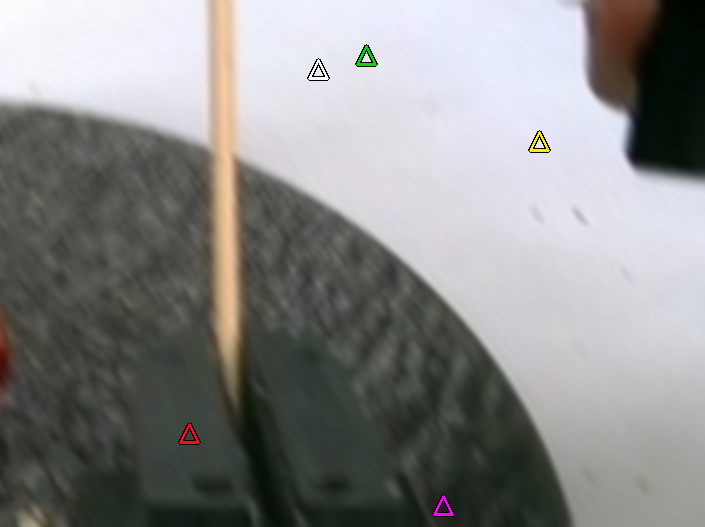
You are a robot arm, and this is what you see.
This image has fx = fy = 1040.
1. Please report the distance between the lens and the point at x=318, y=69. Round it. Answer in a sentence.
The camera is 0.37 meters from the point at x=318, y=69.
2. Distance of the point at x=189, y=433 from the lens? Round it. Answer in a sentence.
I'd say 0.09 meters.
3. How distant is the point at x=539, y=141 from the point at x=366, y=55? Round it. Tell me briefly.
Straight line: 0.07 meters.
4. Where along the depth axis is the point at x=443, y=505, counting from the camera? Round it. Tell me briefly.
About 0.21 meters.
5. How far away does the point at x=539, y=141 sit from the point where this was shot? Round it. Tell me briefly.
Somewhere near 0.37 meters.
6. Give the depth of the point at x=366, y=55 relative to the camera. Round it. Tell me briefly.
Roughly 0.39 meters from the viewpoint.
